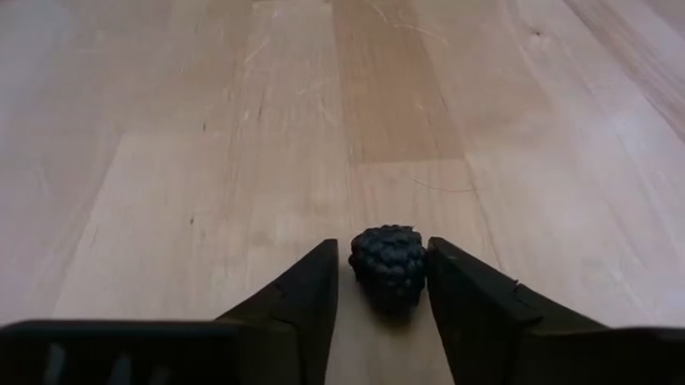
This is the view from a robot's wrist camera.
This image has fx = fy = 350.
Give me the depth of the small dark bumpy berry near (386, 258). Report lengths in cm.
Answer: 9.6 cm
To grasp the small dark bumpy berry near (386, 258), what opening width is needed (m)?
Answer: 0.020 m
